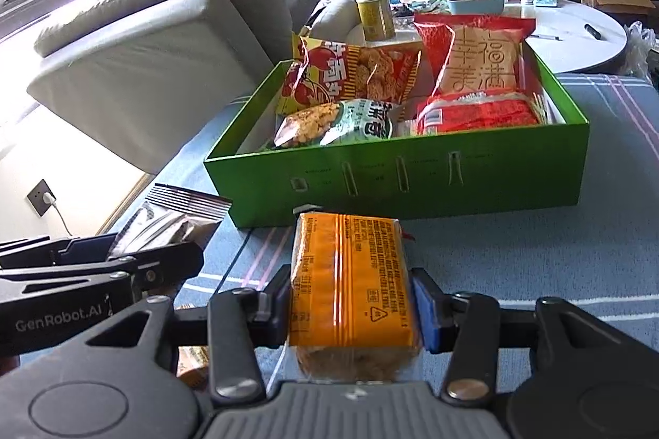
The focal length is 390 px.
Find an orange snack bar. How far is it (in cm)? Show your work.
Location: (349, 284)
Opposite edges: (291, 294), (411, 300)
Size in pixels = sqrt((411 - 291)**2 + (300 - 294)**2) = 120 px
Actual size ~ 3.7 cm
Distance = focal length * actual size / size in pixels = 390 * 3.7 / 120 = 12.0 cm
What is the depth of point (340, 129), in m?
0.327
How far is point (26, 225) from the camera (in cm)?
84.2
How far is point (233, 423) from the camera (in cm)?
4.7
